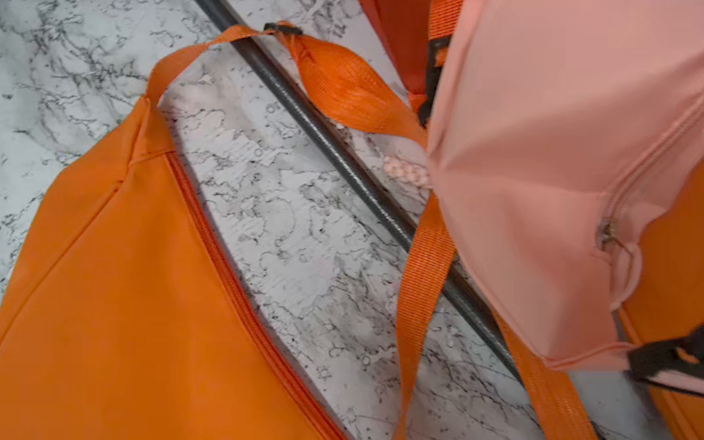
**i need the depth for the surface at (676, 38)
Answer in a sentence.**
The depth is 0.140 m.

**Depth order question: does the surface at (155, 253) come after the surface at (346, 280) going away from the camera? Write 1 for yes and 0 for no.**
0

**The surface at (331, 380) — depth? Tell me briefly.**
Looks like 0.257 m.

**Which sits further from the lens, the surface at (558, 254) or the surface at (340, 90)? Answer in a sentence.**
I'd go with the surface at (340, 90).

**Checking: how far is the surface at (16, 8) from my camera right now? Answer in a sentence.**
It's roughly 0.278 m from the lens.

